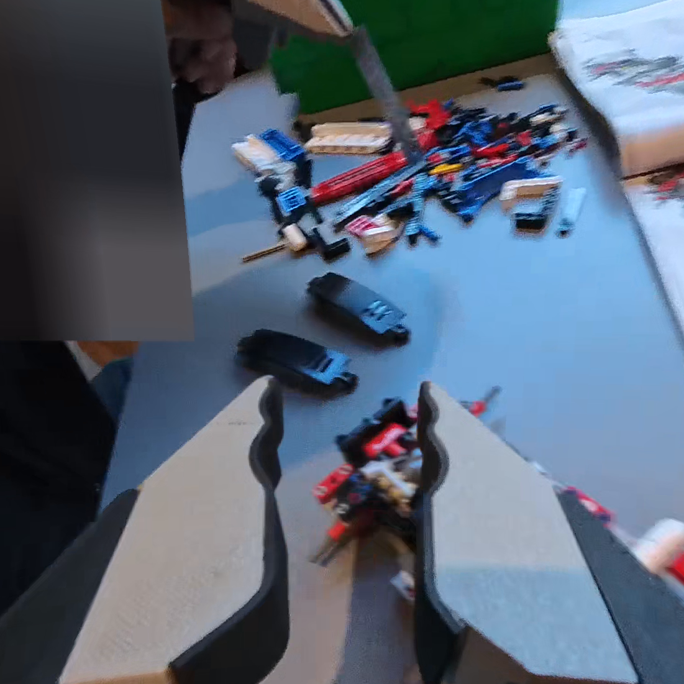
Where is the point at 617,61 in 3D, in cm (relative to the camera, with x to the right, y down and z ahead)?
(22.9, -22.1, 46.4)

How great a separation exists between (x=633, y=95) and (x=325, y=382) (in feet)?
1.029

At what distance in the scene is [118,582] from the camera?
0.070m

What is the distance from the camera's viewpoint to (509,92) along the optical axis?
0.520m

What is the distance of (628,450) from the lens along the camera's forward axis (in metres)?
0.235

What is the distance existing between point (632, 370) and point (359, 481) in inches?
6.28

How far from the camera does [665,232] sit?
0.326m

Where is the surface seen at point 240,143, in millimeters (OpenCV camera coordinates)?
(-115, -214, 633)

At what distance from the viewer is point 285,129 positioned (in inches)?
24.42

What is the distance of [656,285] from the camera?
304mm

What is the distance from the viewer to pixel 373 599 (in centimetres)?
21.7

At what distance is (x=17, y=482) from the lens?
28.7 centimetres
